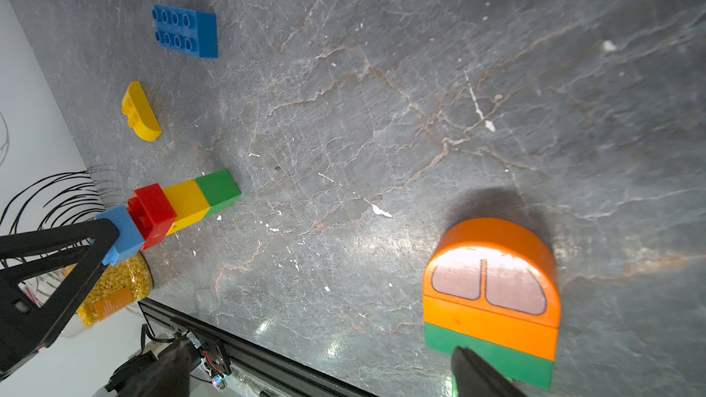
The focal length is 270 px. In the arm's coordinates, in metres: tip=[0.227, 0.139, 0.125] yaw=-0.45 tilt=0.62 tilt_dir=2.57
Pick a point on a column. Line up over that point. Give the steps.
Column: at (177, 211)
Going straight down, the gripper lands at: (426, 230)
Error right in the image ≈ -0.189 m
Error up in the image ≈ -0.009 m (as if seen from straight overhead; perspective puts the point's pixel above the landing spot)
Image right, in the arm's axes = (cos(yaw), sin(yaw)) = (cos(-0.45), sin(-0.45)) = (0.900, -0.435)
Image up, in the arm's axes = (-sin(yaw), cos(yaw)) = (0.435, 0.900)
Move = error right · image right + error up · image up = -0.189 · (0.900, -0.435) + (-0.009) · (0.435, 0.900) = (-0.174, 0.074) m
Target = tip + move = (0.227, 0.139) + (-0.174, 0.074) = (0.053, 0.213) m
Distance to move = √((-0.174)² + 0.074²) = 0.189 m
Lined up to begin with (within 0.02 m)? 0.189 ≥ 0.02, so no
